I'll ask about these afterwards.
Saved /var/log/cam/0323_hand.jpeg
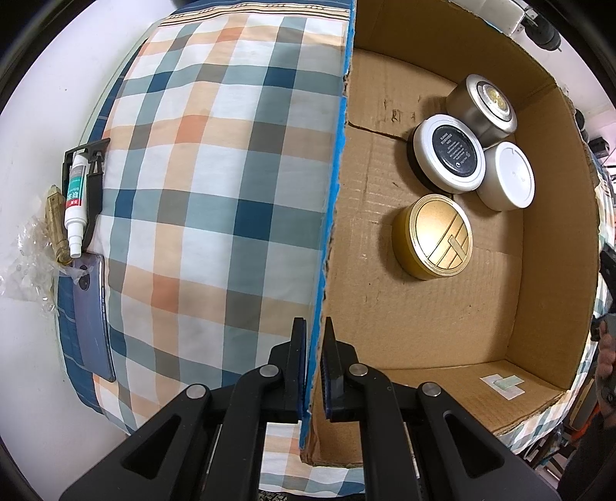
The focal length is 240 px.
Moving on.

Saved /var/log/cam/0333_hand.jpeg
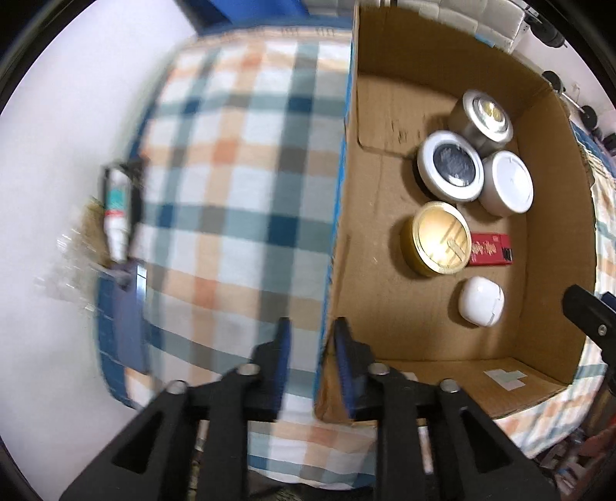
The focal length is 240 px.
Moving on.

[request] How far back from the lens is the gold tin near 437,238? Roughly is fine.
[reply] about 17 cm
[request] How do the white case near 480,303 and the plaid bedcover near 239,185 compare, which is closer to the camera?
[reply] the white case
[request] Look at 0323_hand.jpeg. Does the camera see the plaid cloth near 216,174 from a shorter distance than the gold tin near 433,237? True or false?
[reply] false
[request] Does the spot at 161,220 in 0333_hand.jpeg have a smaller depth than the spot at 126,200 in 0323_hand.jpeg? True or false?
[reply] false
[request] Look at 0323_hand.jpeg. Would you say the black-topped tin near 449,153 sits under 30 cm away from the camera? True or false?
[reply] true
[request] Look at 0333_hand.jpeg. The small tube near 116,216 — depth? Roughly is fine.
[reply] about 22 cm
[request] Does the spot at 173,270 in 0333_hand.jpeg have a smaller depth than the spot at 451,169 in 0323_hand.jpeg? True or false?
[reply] false
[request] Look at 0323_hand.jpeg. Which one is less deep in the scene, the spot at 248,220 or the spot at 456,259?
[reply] the spot at 456,259
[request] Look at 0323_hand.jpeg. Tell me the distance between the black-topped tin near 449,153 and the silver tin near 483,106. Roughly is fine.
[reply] about 6 cm
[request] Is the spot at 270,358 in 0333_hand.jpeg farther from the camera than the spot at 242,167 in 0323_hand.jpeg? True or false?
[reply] false
